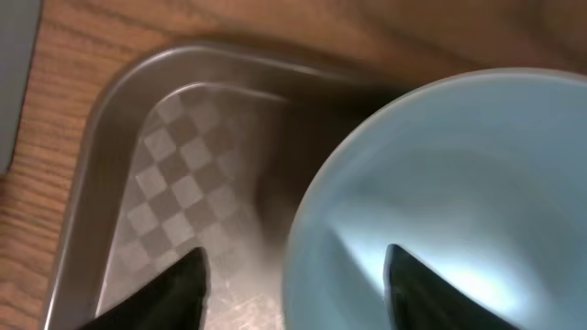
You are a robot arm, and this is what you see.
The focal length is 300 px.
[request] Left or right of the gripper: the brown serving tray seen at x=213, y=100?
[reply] Left
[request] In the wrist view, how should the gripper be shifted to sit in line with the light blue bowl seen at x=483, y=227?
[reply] 0.071 meters right, then 0.005 meters up
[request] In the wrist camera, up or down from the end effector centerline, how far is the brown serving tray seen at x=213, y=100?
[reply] 0.041 meters up
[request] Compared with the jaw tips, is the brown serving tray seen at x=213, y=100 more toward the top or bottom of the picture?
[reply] Top
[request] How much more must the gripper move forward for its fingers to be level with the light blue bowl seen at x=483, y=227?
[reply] 0.017 meters
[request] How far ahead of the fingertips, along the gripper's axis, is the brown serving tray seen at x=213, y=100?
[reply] 0.065 meters
